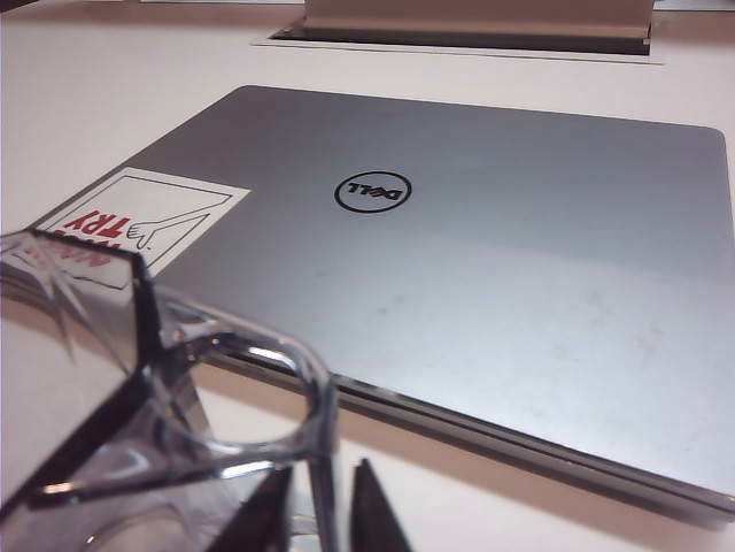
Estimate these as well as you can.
How far are the gripper fingertips from the laptop at (482,265)?
14.1 centimeters.
